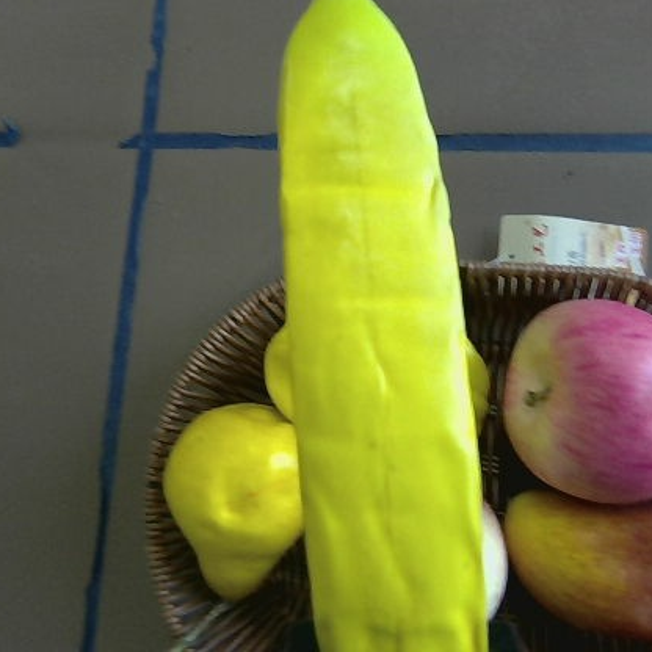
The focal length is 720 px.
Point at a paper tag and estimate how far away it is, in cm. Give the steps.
Position in the image: (550, 240)
Edge pixels: (499, 236), (646, 249)
Span in pixels = √((646 - 499)² + (249 - 236)²) = 148 px
Actual span ≈ 7.3 cm
Distance = focal length · actual span / span in pixels = 720 · 7.3 / 148 = 35.5 cm
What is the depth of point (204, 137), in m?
0.429
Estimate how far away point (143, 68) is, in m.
0.445
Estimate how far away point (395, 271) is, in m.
0.116
